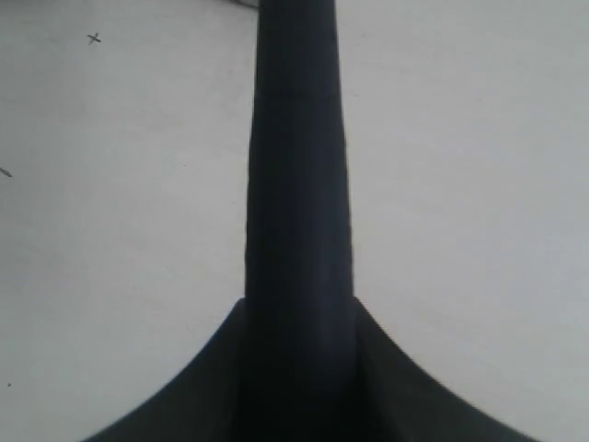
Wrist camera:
What's the z-distance of the pale table at (479, 139) from the camera? Reply in plain English. Answer: Approximately 10.4 in.
What's the distance from my viewpoint to the surface at (467, 105)? Reply in plain English. Answer: 10.5 in from the camera.
